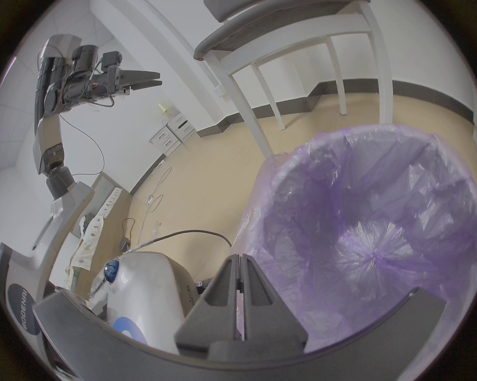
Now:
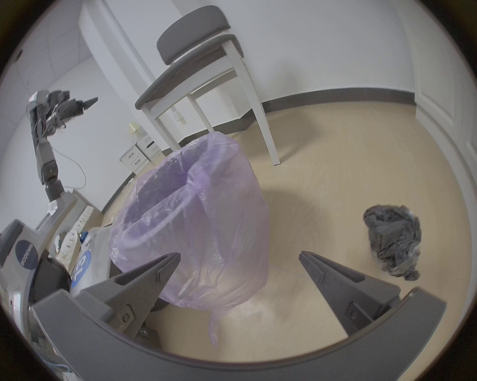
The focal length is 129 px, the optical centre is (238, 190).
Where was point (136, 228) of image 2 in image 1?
moved
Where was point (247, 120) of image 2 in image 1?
[311, 100]
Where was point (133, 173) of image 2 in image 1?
[164, 155]
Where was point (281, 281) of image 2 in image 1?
out of view
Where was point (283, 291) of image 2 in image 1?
out of view
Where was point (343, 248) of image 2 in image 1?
out of view
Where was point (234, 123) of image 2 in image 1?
[298, 102]
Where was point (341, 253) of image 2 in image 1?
out of view
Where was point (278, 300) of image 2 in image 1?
out of view
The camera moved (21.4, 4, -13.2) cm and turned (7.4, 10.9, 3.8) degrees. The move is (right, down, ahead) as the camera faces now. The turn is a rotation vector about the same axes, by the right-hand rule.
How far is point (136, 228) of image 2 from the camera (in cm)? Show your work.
In image 1: it moved, so can't triangulate
Depth ≈ 10.8 cm
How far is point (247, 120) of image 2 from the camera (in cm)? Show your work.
In image 1: (311, 100)
Lens distortion: too large to triangulate
Depth ≈ 86.6 cm
